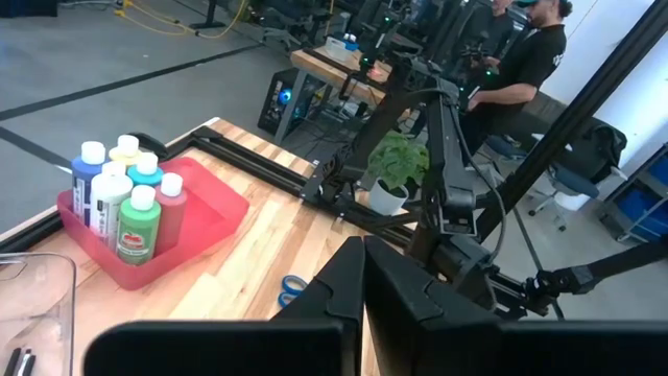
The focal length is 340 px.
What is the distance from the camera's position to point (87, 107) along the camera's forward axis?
7.708 ft

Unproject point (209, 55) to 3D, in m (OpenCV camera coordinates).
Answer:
(-1.528, -1.629, 4.043)

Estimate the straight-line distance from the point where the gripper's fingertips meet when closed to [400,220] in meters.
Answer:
0.761

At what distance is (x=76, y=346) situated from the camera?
0.429m

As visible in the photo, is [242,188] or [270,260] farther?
[242,188]

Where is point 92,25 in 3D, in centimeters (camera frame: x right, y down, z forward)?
(-250.5, -170.2, 343.1)

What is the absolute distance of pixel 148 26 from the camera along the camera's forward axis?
4022 mm

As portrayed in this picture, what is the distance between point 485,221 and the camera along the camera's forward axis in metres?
0.804

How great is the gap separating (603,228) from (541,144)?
5032 mm

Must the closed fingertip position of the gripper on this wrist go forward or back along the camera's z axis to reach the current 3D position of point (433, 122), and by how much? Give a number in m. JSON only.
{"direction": "forward", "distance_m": 0.449}

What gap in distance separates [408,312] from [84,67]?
3.544 m

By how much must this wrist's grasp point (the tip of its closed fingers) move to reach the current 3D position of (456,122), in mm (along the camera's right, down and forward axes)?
(188, -132, 445)

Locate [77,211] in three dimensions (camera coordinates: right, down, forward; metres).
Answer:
(-0.393, 0.031, 0.509)

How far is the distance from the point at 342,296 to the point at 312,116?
3431 mm

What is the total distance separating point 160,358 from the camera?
0.116 ft

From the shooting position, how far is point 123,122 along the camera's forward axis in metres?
2.377

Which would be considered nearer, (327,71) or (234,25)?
(327,71)

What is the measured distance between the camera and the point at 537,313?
88.7 cm

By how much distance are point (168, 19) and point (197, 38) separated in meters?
0.569

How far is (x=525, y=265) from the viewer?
9.735ft

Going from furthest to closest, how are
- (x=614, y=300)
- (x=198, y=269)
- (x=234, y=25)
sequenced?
1. (x=234, y=25)
2. (x=614, y=300)
3. (x=198, y=269)

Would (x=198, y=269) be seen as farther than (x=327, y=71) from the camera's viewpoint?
No

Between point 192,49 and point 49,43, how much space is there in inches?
56.06

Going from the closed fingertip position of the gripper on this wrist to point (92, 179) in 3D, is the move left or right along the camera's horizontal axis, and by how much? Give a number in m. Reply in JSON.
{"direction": "left", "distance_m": 0.355}

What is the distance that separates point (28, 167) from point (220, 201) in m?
1.736

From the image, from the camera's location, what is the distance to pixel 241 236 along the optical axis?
0.689 meters

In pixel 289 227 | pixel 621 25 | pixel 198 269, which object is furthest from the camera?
pixel 621 25
